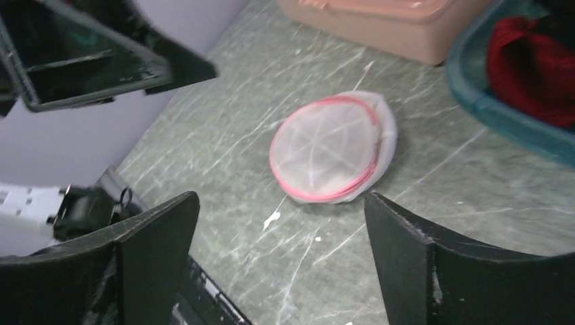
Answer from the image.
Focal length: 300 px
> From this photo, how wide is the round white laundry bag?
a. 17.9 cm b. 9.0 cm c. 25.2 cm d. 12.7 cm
a. 17.9 cm
